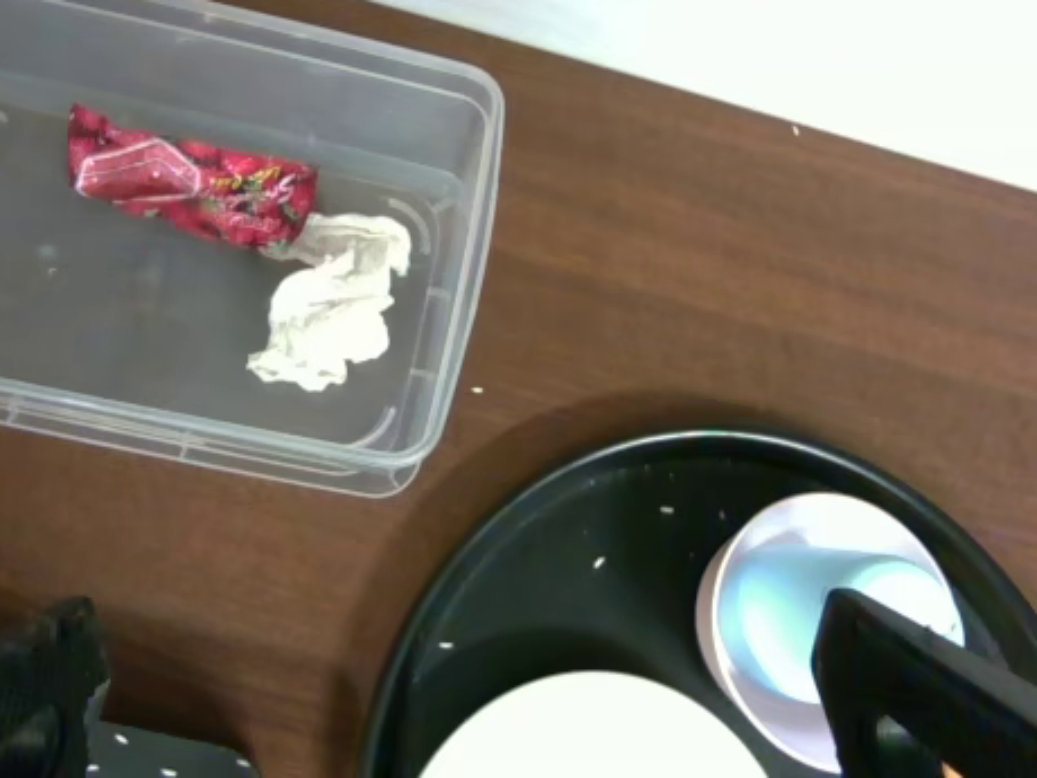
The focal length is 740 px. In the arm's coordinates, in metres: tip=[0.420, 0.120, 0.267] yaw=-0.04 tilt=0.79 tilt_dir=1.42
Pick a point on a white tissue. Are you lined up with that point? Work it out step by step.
White tissue: at (332, 301)
Going straight down, the gripper lands at: (403, 623)
Error right in the picture ≈ -0.041 m
Error up in the picture ≈ 0.152 m
Picture right, in the arm's axes = (cos(yaw), sin(yaw)) = (cos(-0.04), sin(-0.04)) = (0.999, -0.040)
Picture up, in the arm's axes = (-sin(yaw), cos(yaw)) = (0.040, 0.999)
Move = error right × picture right + error up × picture up = -0.041 × (0.999, -0.040) + 0.152 × (0.040, 0.999) = (-0.035, 0.153) m
Target = tip + move = (0.420, 0.120) + (-0.035, 0.153) = (0.385, 0.273) m
Distance to move = √((-0.035)² + 0.153²) = 0.157 m
Lined up (within 0.02 m)? 0.157 ≥ 0.02, so no
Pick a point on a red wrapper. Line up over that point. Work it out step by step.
Red wrapper: at (235, 195)
Going straight down, the gripper lands at: (403, 623)
Error right in the picture ≈ -0.096 m
Error up in the picture ≈ 0.213 m
Picture right, in the arm's axes = (cos(yaw), sin(yaw)) = (cos(-0.04), sin(-0.04)) = (0.999, -0.040)
Picture up, in the arm's axes = (-sin(yaw), cos(yaw)) = (0.040, 0.999)
Move = error right × picture right + error up × picture up = -0.096 × (0.999, -0.040) + 0.213 × (0.040, 0.999) = (-0.087, 0.217) m
Target = tip + move = (0.420, 0.120) + (-0.087, 0.217) = (0.333, 0.337) m
Distance to move = √((-0.087)² + 0.217²) = 0.234 m
Lined up to begin with (within 0.02 m)? 0.234 ≥ 0.02, so no
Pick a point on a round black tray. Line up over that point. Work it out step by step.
Round black tray: at (562, 594)
Going straight down, the gripper lands at: (403, 623)
Error right in the picture ≈ 0.078 m
Error up in the picture ≈ 0.014 m
Picture right, in the arm's axes = (cos(yaw), sin(yaw)) = (cos(-0.04), sin(-0.04)) = (0.999, -0.040)
Picture up, in the arm's axes = (-sin(yaw), cos(yaw)) = (0.040, 0.999)
Move = error right × picture right + error up × picture up = 0.078 × (0.999, -0.040) + 0.014 × (0.040, 0.999) = (0.078, 0.011) m
Target = tip + move = (0.420, 0.120) + (0.078, 0.011) = (0.498, 0.131) m
Distance to move = √(0.078² + 0.011²) = 0.079 m
Lined up to begin with (within 0.02 m)? 0.079 ≥ 0.02, so no
